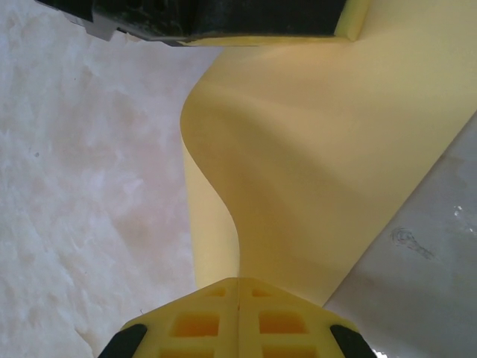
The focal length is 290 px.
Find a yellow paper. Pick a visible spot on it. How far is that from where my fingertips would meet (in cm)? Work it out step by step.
Where the fingertips would meet: pixel (240, 292), depth ~ 9.3 cm
Yellow paper: pixel (314, 138), depth ~ 11.4 cm
Ahead = object depth - fingertip depth = 11.4 - 9.3 = 2.1 cm
Right of the fingertips ~ 2.9 cm
Down from the fingertips ~ -5.2 cm
Straight-line distance = sqrt(ahead**2 + right**2 + down**2) = sqrt(2.1**2 + 2.9**2 + (-5.2)**2) = 6.3 cm
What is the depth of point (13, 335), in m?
0.216
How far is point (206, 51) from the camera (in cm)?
13.9
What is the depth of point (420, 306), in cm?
9.8
